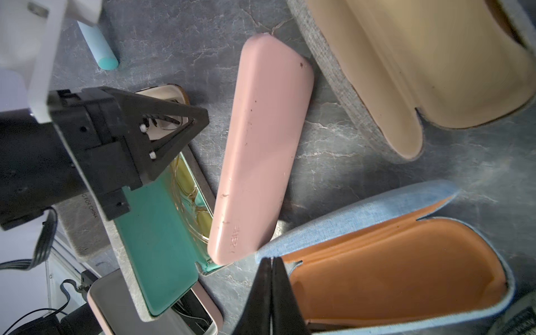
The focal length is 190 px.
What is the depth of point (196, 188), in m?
0.239
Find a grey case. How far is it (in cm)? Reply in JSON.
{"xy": [325, 57], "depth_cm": 12.4}
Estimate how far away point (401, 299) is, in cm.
14.0
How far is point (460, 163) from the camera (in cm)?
14.2
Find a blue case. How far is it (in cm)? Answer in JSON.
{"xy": [363, 210], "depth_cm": 12.6}
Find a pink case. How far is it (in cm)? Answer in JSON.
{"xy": [261, 145], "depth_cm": 14.4}
